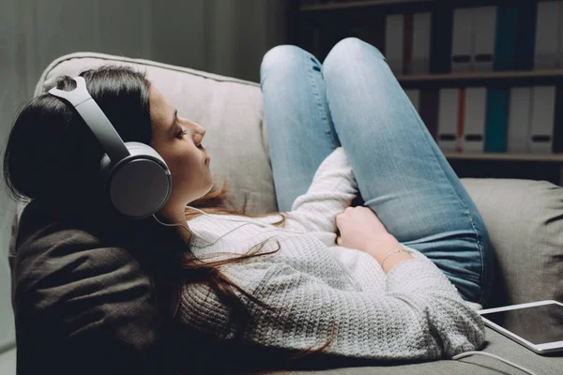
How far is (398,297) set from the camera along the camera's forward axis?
1.96 feet

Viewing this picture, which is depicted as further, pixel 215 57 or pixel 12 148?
pixel 215 57

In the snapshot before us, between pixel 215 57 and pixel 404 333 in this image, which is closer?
pixel 404 333

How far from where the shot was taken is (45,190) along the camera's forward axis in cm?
53

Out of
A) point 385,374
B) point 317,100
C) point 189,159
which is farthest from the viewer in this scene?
point 317,100

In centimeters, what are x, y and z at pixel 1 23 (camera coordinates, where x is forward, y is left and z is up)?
(97, 60, 35)

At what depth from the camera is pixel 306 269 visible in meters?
0.63

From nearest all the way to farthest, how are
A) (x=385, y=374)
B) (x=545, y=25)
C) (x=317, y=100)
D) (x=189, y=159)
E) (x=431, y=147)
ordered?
(x=385, y=374) → (x=189, y=159) → (x=431, y=147) → (x=317, y=100) → (x=545, y=25)

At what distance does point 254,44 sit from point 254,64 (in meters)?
0.09

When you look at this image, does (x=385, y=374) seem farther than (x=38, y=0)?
No

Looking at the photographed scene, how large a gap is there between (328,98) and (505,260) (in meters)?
0.48

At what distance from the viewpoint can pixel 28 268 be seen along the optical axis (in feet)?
1.49

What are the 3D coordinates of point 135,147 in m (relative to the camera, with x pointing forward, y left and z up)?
(0.50, 0.16, 0.04)

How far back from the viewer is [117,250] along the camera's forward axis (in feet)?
1.60

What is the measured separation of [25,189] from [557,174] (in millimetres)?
1931

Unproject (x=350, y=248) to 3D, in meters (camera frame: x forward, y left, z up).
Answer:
(0.88, -0.13, -0.12)

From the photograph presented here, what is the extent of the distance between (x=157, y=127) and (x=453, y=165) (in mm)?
1647

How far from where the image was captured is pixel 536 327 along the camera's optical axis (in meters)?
0.65

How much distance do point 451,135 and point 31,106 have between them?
1683 millimetres

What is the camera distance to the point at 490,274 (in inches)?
31.6

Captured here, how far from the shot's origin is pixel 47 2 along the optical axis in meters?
1.09

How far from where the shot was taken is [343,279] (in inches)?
26.7

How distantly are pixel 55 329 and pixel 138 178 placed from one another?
17 centimetres
